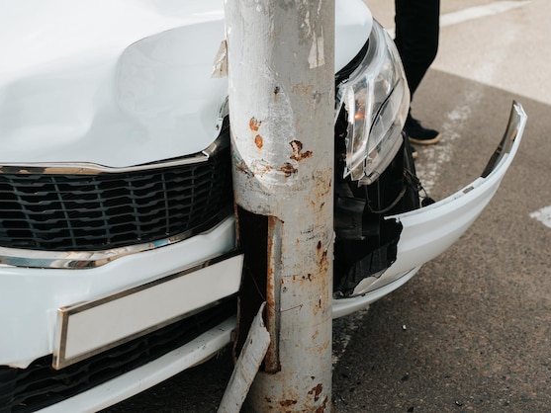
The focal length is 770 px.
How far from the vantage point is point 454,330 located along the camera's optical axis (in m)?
2.75

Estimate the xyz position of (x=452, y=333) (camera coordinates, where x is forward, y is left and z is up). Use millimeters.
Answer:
(2737, -634, -455)

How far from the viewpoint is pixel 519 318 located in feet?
9.28

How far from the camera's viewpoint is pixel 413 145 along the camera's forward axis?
166 inches

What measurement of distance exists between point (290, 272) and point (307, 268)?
0.15 ft

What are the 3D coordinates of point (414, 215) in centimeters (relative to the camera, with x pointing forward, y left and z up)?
(218, -40, -3)

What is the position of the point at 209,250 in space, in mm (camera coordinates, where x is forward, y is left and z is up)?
(1852, 160, -107)

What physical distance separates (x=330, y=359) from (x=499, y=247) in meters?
1.40

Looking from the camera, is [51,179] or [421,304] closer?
[51,179]

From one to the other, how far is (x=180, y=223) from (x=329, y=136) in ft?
1.38

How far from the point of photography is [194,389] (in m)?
2.42

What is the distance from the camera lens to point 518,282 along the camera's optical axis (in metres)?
3.05

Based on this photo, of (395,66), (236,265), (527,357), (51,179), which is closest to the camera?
(51,179)

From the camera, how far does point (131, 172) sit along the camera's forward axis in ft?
5.47

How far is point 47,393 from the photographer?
68.9 inches

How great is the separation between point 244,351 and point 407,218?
1.95 feet

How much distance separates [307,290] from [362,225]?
0.91 ft

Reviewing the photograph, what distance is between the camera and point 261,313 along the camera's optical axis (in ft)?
6.39

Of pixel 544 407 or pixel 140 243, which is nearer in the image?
pixel 140 243

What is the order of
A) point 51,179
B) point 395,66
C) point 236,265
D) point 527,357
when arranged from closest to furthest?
point 51,179
point 236,265
point 395,66
point 527,357

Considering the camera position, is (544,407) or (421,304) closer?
(544,407)

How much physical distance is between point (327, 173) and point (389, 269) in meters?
0.45

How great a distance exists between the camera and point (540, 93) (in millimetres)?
4969
